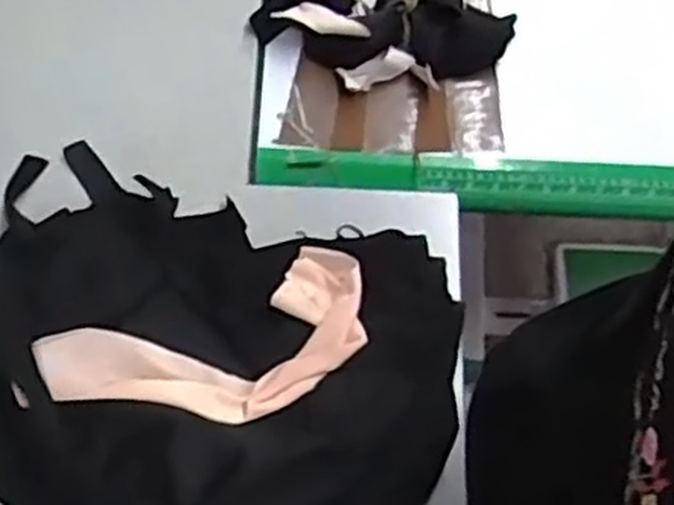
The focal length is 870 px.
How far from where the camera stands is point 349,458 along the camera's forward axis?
0.589 m

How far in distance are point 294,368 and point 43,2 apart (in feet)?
1.805

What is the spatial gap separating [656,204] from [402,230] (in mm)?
268

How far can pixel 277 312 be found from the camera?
67.5 centimetres

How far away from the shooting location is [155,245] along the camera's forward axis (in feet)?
2.391

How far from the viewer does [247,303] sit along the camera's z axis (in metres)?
0.691

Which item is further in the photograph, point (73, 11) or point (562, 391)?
point (73, 11)

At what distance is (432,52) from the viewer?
2.846 feet

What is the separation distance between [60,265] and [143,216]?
3.57 inches

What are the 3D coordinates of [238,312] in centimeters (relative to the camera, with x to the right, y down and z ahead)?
(-7.8, 4.7, 68.4)

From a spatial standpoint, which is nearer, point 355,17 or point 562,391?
point 562,391

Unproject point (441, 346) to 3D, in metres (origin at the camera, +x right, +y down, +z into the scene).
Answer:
(0.077, 0.068, 0.642)

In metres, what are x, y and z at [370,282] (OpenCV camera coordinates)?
(0.026, 0.023, 0.670)

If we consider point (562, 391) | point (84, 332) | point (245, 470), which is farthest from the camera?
point (84, 332)

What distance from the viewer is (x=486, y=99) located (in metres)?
0.883

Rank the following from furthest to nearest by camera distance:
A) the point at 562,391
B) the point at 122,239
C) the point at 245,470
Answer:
the point at 122,239
the point at 245,470
the point at 562,391

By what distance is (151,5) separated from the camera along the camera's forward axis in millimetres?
993

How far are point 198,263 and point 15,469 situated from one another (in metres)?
0.222

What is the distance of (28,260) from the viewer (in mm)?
724

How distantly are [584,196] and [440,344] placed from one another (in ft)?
1.000

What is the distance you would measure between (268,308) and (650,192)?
421mm

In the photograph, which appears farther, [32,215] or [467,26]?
[467,26]

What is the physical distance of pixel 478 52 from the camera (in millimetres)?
881
